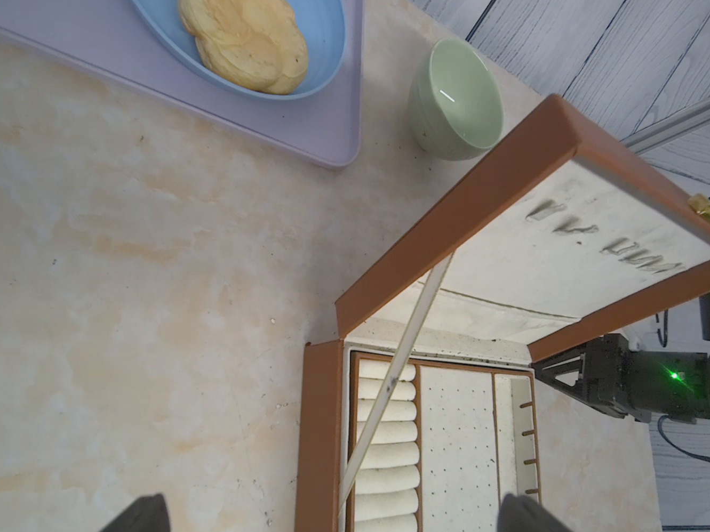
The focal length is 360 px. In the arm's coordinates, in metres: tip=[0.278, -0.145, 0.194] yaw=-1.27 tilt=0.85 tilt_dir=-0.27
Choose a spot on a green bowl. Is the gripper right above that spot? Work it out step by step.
Green bowl: pixel (454, 91)
Where the gripper would land: (186, 430)
Error right in the picture ≈ 0.259 m
Error up in the picture ≈ 0.329 m
Picture right, in the arm's axes = (cos(yaw), sin(yaw)) = (cos(-1.27), sin(-1.27)) = (0.296, -0.955)
Picture up, in the arm's axes = (-sin(yaw), cos(yaw)) = (0.955, 0.296)
Move = error right · picture right + error up · picture up = 0.259 · (0.296, -0.955) + 0.329 · (0.955, 0.296) = (0.391, -0.150) m
Target = tip + move = (0.278, -0.145) + (0.391, -0.150) = (0.669, -0.295) m
Distance to move = √(0.391² + (-0.150)²) = 0.419 m
Lined up (within 0.02 m)? 0.419 ≥ 0.02, so no
